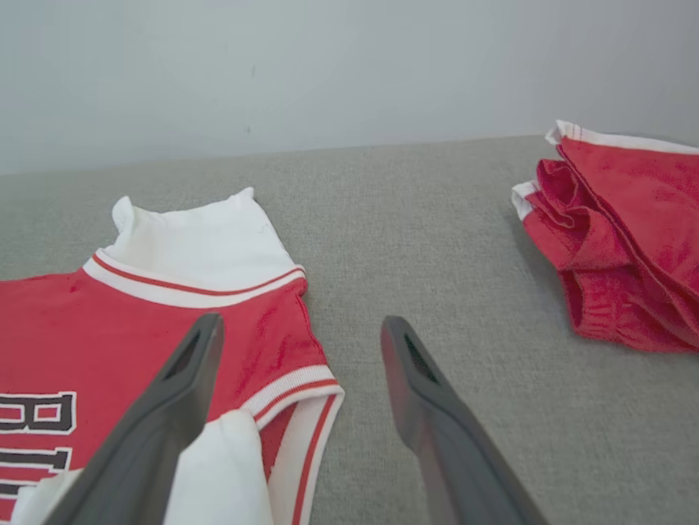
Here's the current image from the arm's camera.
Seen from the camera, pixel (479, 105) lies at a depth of 65.6 centimetres.
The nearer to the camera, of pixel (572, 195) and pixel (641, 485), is pixel (641, 485).
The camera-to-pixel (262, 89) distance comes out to 62.8 centimetres.
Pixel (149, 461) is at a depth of 6.3 centimetres.
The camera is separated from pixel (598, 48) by 60.6 centimetres.
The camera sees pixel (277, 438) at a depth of 19.3 centimetres.
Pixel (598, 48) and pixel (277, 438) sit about 67.6 centimetres from each other.
